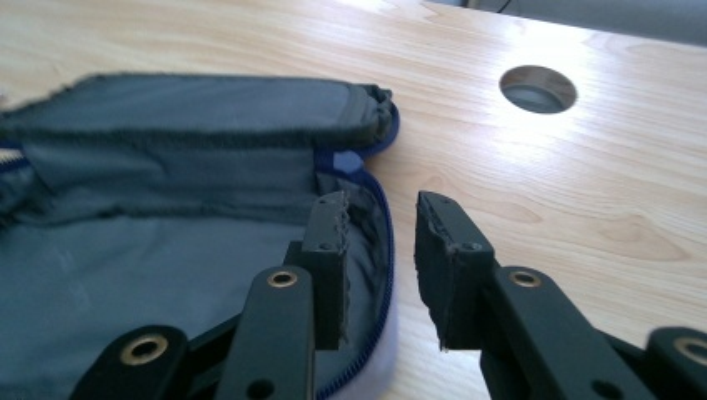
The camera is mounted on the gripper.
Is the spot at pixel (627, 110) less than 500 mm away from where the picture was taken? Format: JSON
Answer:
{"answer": true}
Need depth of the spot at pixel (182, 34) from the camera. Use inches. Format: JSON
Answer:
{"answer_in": 11.8}
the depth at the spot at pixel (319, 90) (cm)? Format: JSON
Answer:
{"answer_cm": 20.1}
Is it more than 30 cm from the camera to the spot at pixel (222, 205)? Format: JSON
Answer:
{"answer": false}
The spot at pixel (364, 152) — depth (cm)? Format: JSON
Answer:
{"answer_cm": 17.3}
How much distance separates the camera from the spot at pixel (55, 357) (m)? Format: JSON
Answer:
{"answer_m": 0.153}
